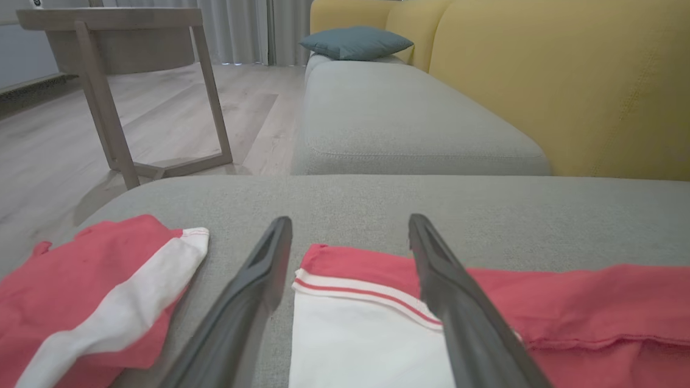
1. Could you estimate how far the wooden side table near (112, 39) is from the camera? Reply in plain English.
It's about 28.5 inches away.
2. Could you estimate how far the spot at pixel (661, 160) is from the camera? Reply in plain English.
It's about 22.0 inches away.
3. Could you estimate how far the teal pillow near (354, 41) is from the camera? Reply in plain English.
It's about 61.6 inches away.
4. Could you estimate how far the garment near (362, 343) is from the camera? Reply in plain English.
It's about 7.7 inches away.
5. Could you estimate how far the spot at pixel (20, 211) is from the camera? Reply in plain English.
It's about 36.4 inches away.
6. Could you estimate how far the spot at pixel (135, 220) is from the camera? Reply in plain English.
It's about 10.3 inches away.
